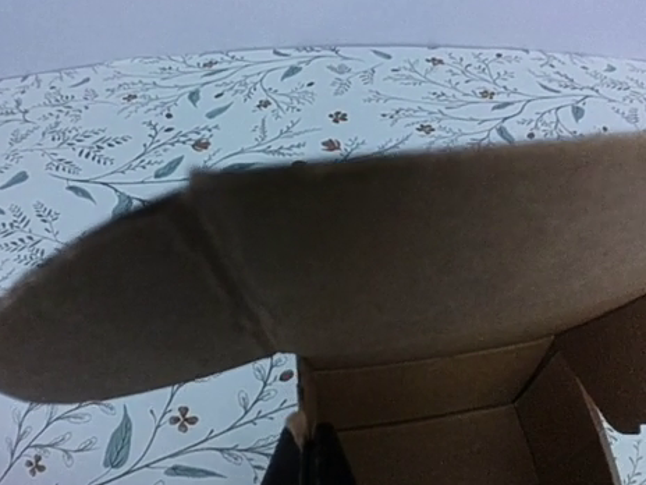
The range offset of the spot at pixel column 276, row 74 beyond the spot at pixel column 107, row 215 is 5 inches.
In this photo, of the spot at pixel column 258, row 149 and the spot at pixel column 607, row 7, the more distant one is the spot at pixel column 607, row 7.
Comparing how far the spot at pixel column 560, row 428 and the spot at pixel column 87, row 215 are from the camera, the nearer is the spot at pixel column 560, row 428.
